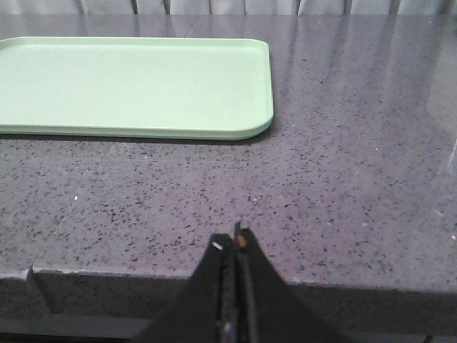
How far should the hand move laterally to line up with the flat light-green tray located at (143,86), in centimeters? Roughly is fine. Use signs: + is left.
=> 9
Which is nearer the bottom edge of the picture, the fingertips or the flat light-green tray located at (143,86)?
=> the fingertips
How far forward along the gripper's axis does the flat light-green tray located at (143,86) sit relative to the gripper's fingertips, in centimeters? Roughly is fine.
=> 28
